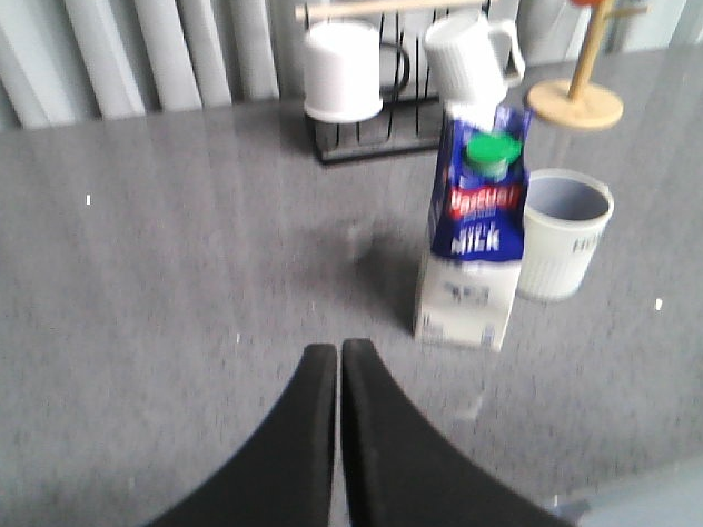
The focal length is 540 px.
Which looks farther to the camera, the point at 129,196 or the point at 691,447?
the point at 129,196

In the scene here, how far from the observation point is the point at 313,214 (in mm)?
607

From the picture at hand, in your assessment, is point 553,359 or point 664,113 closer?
point 553,359

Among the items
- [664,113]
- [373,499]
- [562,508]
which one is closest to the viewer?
[373,499]

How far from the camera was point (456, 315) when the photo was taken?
44.9cm

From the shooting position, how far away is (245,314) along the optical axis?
0.502 meters

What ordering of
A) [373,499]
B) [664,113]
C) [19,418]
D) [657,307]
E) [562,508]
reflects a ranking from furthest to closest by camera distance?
[664,113] > [657,307] > [19,418] > [562,508] > [373,499]

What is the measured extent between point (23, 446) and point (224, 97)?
1.757 feet

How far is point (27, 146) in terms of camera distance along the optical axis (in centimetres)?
70.5

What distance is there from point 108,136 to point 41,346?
34.6 cm

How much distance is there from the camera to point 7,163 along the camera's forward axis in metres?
0.677

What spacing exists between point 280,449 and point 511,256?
348 mm

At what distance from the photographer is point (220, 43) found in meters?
0.745

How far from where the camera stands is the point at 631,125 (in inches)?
28.37

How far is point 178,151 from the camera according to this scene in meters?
0.696

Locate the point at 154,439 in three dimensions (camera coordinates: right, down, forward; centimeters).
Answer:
(-14.7, 13.1, 41.8)

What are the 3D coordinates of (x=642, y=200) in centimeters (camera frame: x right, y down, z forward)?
(32.2, -7.0, 60.5)

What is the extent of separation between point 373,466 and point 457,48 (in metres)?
0.593

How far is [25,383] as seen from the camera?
17.87 inches

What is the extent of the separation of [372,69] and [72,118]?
45.2 centimetres

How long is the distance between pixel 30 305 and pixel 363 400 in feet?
1.702

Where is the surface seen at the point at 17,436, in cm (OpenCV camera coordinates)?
(-25.2, 13.0, 42.2)

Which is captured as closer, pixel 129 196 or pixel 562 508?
pixel 562 508
